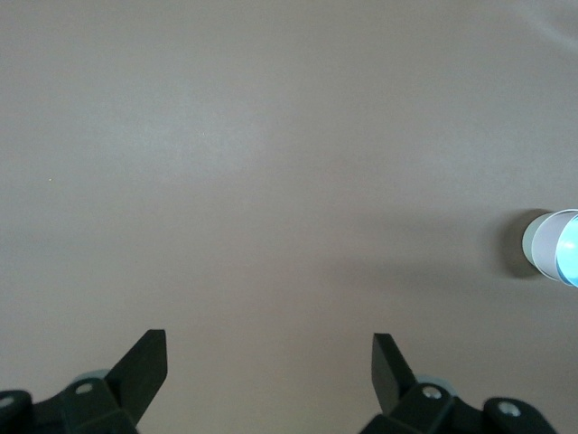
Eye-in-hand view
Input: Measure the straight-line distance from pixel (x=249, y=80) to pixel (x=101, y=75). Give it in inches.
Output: 9.9 inches
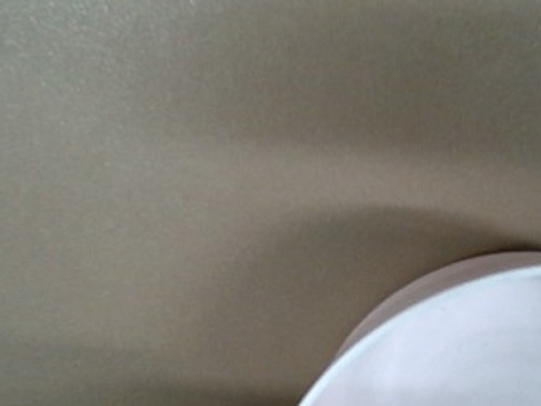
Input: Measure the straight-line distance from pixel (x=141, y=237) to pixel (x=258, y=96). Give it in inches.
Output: 1.6 inches
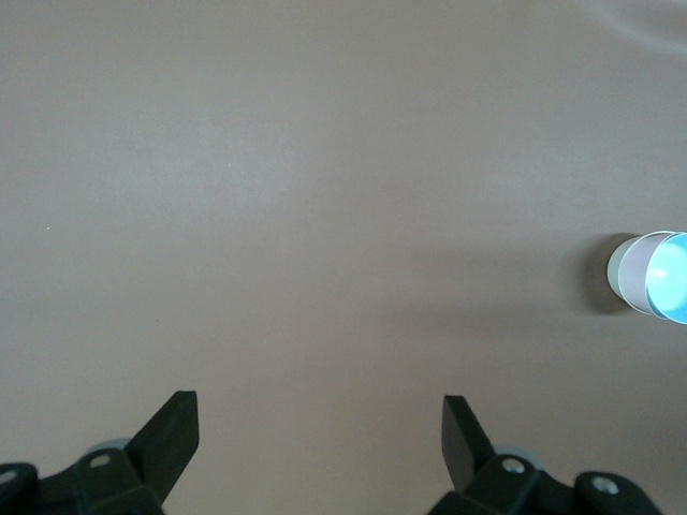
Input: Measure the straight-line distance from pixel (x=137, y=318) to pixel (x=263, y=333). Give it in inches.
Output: 7.5 inches
